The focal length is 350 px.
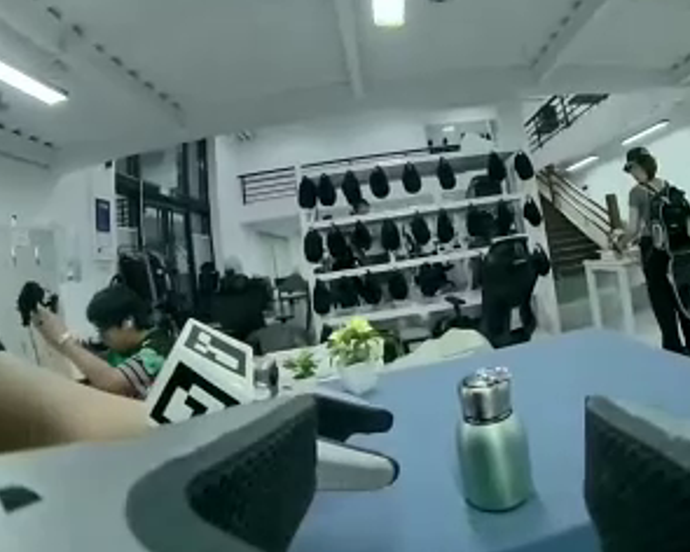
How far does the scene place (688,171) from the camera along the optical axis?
333.1 centimetres

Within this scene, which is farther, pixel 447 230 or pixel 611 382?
pixel 447 230

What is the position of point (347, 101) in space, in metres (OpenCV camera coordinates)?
(-0.035, -1.706, 3.262)

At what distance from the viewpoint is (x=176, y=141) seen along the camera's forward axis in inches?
143.89

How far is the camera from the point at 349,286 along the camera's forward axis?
9.117ft

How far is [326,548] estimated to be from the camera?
0.318 m

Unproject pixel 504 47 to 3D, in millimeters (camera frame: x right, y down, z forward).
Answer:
(1378, -2115, 2598)

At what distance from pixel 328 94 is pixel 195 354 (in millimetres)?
3529

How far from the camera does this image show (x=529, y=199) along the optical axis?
2.570 metres

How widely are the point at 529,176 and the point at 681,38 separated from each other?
96.86 inches

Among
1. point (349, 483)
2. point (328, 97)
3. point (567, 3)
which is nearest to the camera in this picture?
point (349, 483)

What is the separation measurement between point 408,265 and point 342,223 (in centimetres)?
60.6

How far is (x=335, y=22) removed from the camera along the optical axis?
225.5cm

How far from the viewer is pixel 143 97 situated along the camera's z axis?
2823 mm

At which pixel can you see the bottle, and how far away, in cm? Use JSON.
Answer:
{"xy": [492, 459], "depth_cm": 30.0}

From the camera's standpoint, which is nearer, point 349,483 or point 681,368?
point 349,483

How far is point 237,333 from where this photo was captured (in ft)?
10.256

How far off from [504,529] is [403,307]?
97.44 inches
